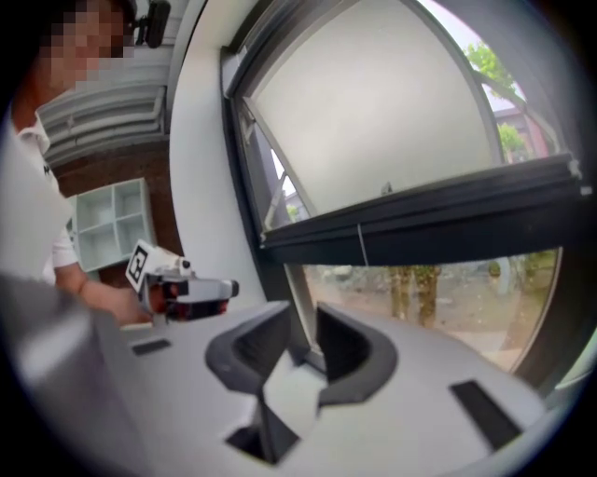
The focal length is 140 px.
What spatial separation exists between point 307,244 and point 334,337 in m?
0.289

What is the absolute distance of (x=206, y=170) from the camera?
0.480 metres

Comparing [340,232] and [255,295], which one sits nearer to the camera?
[340,232]

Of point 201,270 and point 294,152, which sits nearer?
point 201,270

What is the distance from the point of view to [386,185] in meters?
0.463

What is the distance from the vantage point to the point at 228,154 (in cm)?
54.1

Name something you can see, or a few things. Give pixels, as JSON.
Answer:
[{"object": "cord", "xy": [361, 244]}]

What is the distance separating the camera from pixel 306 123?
50.4cm

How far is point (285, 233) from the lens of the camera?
0.421m

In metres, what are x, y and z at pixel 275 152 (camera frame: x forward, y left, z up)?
(0.622, 0.128, 0.402)

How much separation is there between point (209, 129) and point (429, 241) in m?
0.857

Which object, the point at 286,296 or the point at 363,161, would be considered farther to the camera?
the point at 286,296

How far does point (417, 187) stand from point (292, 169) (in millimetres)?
609

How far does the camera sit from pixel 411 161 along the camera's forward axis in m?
0.369

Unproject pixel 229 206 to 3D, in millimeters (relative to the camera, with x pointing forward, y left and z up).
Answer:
(536, 301, 116)

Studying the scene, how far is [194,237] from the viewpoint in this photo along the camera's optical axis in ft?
1.418

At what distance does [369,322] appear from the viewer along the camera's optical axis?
0.065 m

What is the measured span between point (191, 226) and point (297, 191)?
49.4cm
